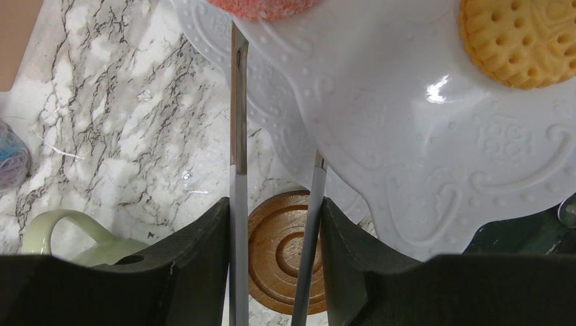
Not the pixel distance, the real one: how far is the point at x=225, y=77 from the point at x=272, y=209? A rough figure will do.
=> My estimate is 11 centimeters.
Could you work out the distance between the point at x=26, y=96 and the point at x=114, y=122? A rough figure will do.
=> Just about 7 centimeters.
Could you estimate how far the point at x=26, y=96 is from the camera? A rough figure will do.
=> It's about 22 centimeters away.
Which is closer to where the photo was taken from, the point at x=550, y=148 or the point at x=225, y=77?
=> Closer: the point at x=550, y=148
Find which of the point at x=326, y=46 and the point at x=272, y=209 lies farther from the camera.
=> The point at x=272, y=209 lies farther out.
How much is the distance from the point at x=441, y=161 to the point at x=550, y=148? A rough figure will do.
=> Estimated: 3 centimeters.
